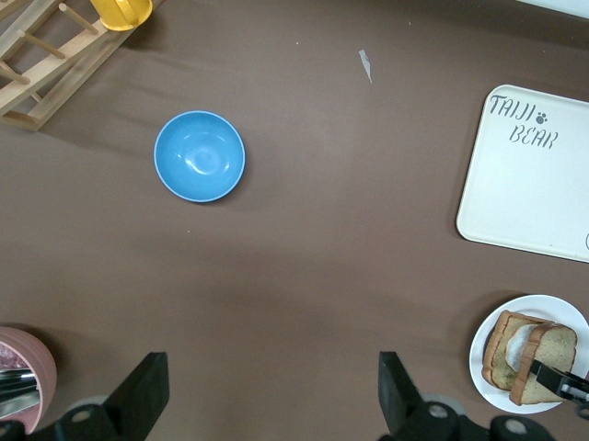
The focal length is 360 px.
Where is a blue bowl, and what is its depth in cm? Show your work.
Position in the image: (199, 152)
Edges: (166, 123), (231, 188)
Apparent size = √((231 − 166)² + (188 − 123)²) = 92 px
Actual size ≈ 13.4 cm
Depth = focal length × actual size / apparent size = 360 × 13.4 / 92 = 52.4 cm
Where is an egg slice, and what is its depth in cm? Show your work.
Position in the image: (518, 340)
Edges: (509, 365), (525, 325)
Apparent size = √((525 − 509)² + (365 − 325)²) = 43 px
Actual size ≈ 7.5 cm
Depth = focal length × actual size / apparent size = 360 × 7.5 / 43 = 62.8 cm
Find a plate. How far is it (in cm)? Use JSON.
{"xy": [545, 307], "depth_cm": 61.1}
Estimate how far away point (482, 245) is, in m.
0.618
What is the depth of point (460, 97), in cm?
58.5
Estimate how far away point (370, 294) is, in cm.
61.9
